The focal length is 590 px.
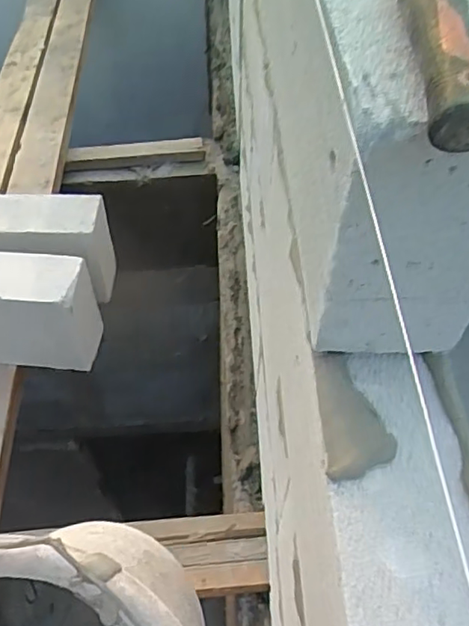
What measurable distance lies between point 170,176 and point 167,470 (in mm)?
1582

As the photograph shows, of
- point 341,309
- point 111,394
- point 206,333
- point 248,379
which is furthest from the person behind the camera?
point 111,394

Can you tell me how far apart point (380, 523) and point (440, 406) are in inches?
3.66

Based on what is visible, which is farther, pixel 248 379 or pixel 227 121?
pixel 227 121

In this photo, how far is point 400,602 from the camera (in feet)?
1.140

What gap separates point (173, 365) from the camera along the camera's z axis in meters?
2.148

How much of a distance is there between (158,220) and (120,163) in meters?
0.175

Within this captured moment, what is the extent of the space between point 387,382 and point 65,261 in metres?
0.650

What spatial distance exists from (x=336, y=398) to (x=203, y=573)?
0.586 m

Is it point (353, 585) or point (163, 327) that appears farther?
point (163, 327)

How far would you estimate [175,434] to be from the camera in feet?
8.787

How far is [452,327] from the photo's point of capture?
397 mm

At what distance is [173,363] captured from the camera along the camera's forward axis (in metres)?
2.139

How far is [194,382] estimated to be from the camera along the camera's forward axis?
2.205 meters

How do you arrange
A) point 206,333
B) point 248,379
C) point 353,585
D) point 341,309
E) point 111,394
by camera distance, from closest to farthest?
point 353,585, point 341,309, point 248,379, point 206,333, point 111,394

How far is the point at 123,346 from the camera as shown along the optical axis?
6.893 feet

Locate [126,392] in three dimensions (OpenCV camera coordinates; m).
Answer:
(-0.415, 0.304, 2.257)

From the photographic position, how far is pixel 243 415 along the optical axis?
1094mm

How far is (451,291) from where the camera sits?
1.222 feet

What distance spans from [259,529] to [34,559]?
668 mm

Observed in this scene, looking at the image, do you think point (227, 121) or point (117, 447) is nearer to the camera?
point (227, 121)

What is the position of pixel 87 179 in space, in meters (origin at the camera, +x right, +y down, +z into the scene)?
(-0.379, -0.346, 1.485)

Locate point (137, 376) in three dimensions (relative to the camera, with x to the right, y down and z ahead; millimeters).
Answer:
(-366, 238, 2203)
